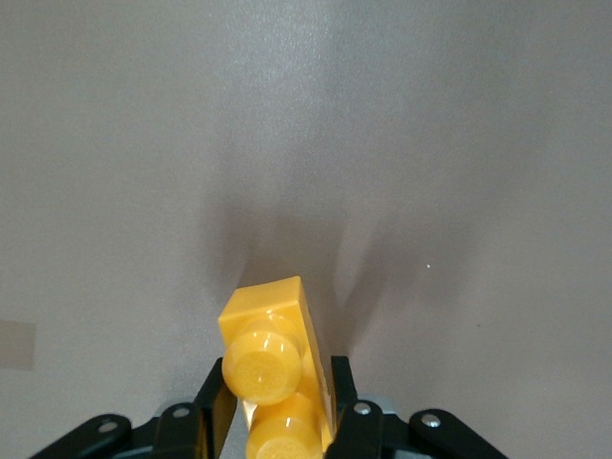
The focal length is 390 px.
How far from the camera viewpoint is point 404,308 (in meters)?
0.177

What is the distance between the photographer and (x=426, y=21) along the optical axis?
0.531 ft

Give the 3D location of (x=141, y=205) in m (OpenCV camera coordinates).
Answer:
(-0.073, -0.011, 0.170)

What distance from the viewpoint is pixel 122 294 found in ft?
0.574

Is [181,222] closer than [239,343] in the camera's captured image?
No

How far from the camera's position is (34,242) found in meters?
0.172

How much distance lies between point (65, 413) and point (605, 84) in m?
0.288

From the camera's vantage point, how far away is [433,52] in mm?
163

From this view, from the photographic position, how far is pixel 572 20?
162 mm

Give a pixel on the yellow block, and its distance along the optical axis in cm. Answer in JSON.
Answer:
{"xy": [272, 363], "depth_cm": 12.4}

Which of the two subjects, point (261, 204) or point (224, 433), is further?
point (261, 204)

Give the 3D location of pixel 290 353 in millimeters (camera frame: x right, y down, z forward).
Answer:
(-5, 41, 126)

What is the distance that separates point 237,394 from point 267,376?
0.53 inches

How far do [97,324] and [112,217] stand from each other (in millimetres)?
51

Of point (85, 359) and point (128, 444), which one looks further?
point (85, 359)

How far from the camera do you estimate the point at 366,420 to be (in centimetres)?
11.0

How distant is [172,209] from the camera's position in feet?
0.559

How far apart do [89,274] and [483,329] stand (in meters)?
0.183
